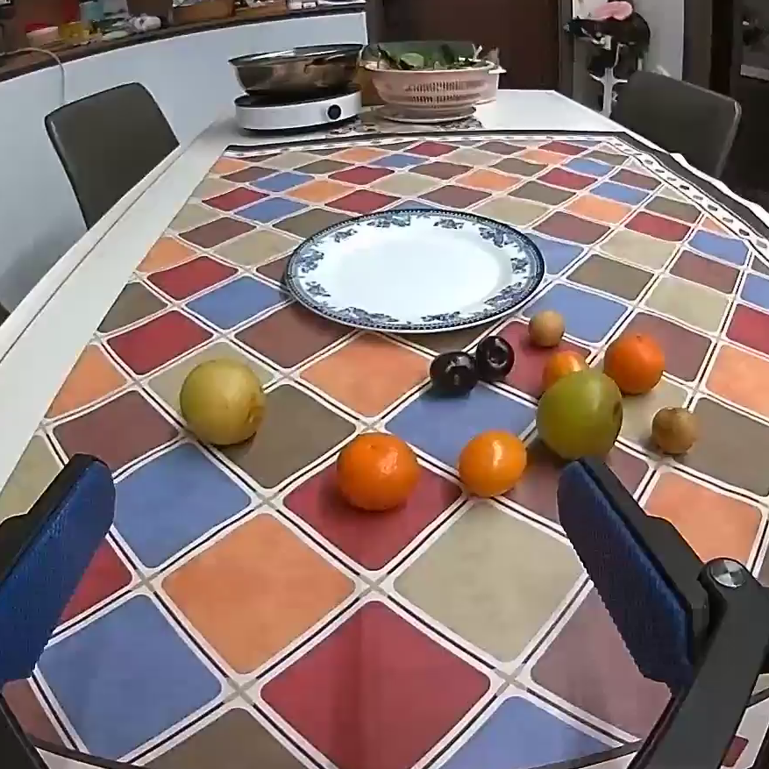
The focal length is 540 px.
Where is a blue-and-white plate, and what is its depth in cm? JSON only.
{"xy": [393, 270], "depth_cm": 46.3}
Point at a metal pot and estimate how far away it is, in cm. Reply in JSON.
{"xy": [300, 68], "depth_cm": 89.1}
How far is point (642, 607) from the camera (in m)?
0.07
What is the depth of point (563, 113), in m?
1.02
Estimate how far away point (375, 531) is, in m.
0.24
